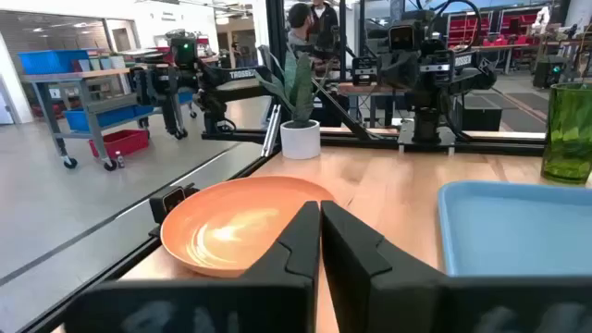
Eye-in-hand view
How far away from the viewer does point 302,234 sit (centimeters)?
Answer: 7.7 centimeters.
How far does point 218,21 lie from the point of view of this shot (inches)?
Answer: 210.8 inches.
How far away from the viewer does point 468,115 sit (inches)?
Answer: 80.5 inches.
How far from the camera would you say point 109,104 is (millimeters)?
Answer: 3530 millimeters.
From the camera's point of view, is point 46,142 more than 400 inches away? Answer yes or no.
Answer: No.
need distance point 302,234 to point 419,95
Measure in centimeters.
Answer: 66.5 centimeters.
